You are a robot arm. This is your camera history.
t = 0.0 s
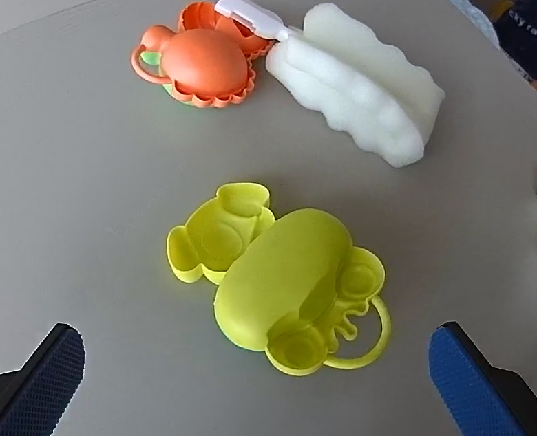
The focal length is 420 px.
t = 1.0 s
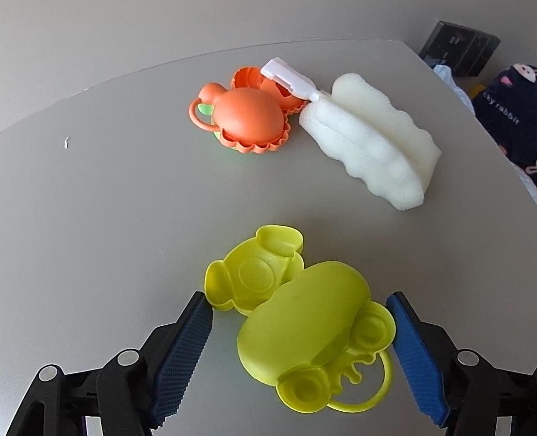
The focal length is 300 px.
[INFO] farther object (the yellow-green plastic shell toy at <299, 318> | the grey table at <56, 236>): The grey table.
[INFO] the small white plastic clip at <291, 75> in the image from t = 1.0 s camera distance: 15 cm.
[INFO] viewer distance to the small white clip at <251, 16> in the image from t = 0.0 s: 18 cm.
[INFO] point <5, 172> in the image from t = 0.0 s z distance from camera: 16 cm.
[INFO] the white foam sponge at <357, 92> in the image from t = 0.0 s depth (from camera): 17 cm.
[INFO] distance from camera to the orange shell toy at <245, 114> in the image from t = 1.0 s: 14 cm.
